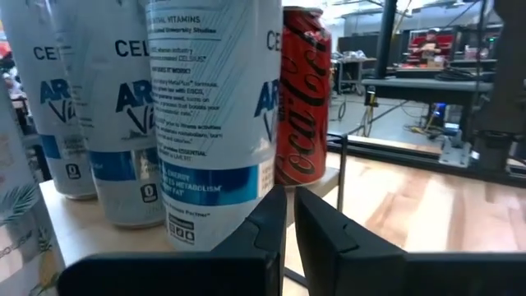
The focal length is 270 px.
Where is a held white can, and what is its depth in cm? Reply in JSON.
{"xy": [215, 107], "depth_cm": 10.3}
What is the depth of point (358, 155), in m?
0.674
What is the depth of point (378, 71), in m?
1.046
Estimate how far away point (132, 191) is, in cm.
15.1
